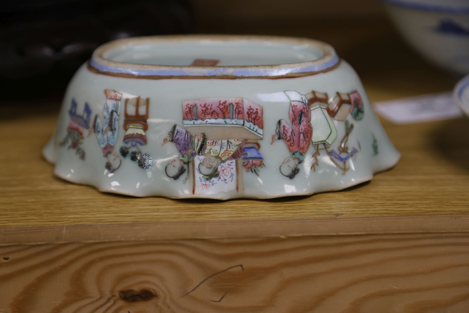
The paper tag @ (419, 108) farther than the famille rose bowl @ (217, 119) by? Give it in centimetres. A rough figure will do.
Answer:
14cm
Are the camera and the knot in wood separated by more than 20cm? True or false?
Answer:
true
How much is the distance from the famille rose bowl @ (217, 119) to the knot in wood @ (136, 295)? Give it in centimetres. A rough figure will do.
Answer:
9cm
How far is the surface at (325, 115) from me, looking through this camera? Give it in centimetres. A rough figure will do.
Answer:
34cm
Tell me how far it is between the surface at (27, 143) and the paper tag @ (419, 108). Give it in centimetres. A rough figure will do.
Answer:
25cm
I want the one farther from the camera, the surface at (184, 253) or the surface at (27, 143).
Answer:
the surface at (27, 143)
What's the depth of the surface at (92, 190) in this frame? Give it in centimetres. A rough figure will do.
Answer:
35cm
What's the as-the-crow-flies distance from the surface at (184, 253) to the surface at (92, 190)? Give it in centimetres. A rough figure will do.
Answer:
6cm
